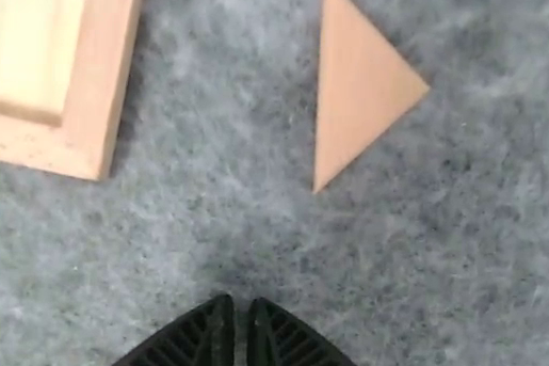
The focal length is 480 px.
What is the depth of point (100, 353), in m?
0.121
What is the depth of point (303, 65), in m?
0.117
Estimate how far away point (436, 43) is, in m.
0.119
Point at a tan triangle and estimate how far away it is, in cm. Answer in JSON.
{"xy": [359, 84], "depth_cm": 10.9}
